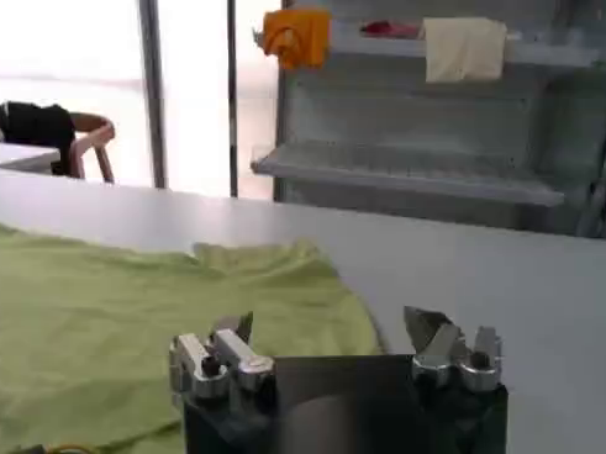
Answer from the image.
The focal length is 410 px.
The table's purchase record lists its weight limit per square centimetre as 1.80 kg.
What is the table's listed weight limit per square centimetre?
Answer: 1.80 kg
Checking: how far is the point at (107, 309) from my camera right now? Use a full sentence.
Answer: By my estimate, the point at (107, 309) is 0.387 m from the camera.
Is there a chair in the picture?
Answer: Yes, there is a wooden chair in the background on the left.
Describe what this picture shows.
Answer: A robot gripper is over a pale table with a green cloth spread on it, with metal shelves, a chair and bright windows in the background.
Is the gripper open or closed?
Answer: It is open.
